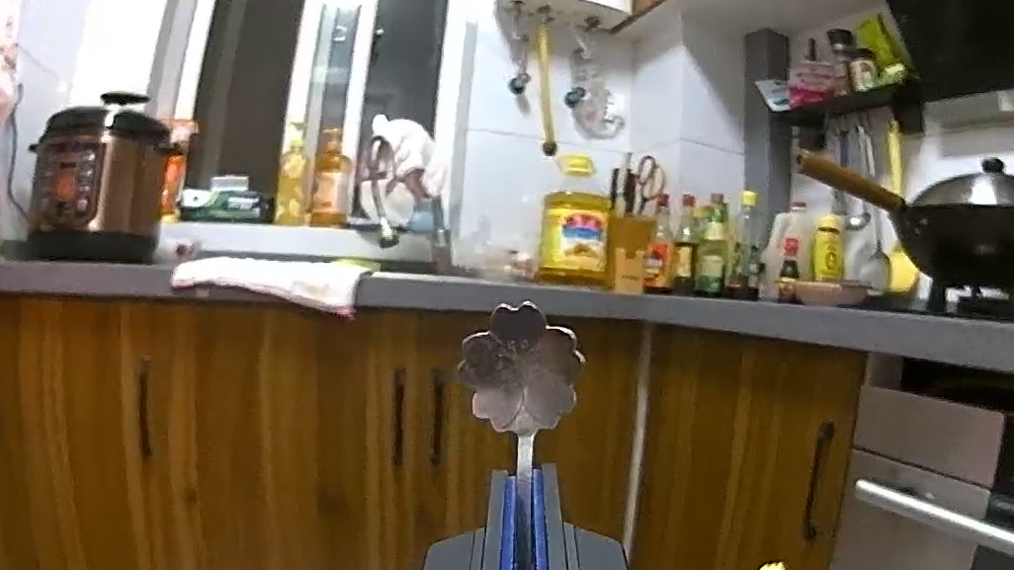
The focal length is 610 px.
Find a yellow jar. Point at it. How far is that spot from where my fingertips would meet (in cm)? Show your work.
Where the fingertips would meet: at (527, 498), depth ≈ 13.1 cm
Yellow jar: at (573, 241), depth ≈ 141.1 cm
Ahead = object depth - fingertip depth = 141.1 - 13.1 = 128.0 cm
Right of the fingertips ≈ 10.7 cm
Down from the fingertips ≈ -26.4 cm
Distance = √(ahead² + right² + down²) = √(128.0² + 10.7² + (-26.4)²) = 131.1 cm
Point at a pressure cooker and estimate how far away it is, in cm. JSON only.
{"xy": [101, 157], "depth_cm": 78.9}
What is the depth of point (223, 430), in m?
0.833
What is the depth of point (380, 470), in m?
0.929
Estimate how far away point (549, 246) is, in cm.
142.9
